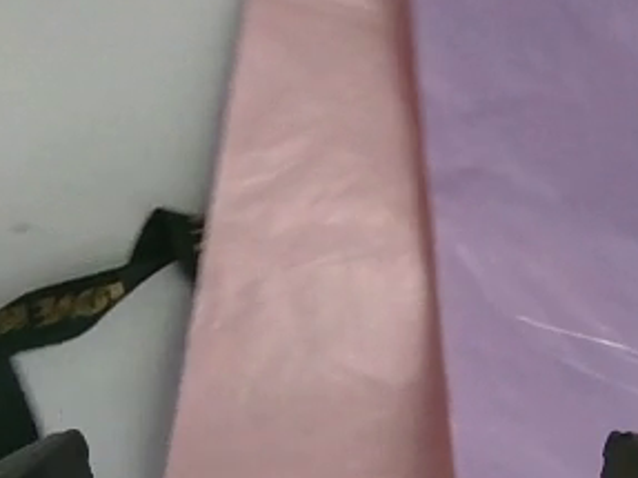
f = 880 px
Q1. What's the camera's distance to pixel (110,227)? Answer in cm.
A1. Looks like 35.9cm.

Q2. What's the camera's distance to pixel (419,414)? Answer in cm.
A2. Looks like 37.5cm.

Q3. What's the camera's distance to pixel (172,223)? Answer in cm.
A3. Looks like 35.6cm.

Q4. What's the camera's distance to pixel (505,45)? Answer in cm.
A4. Looks like 37.6cm.

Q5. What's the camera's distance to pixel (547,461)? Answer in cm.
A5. Looks like 38.3cm.

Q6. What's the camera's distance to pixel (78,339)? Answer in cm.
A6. Looks like 35.7cm.

